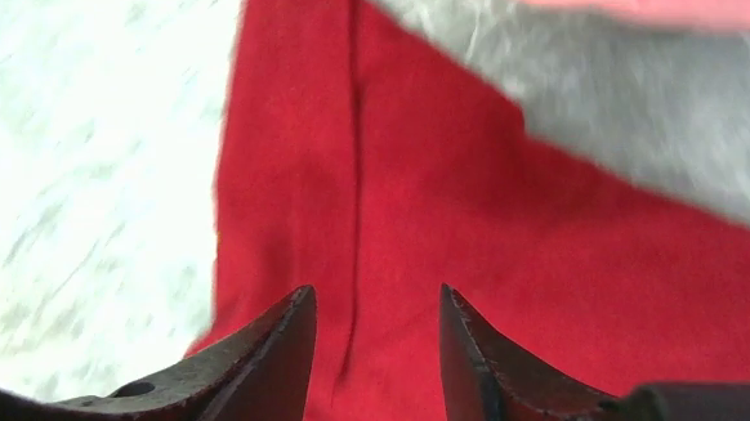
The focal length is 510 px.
In this image, the depth of the red cloth at pixel (380,177) is roughly 18.9 cm.
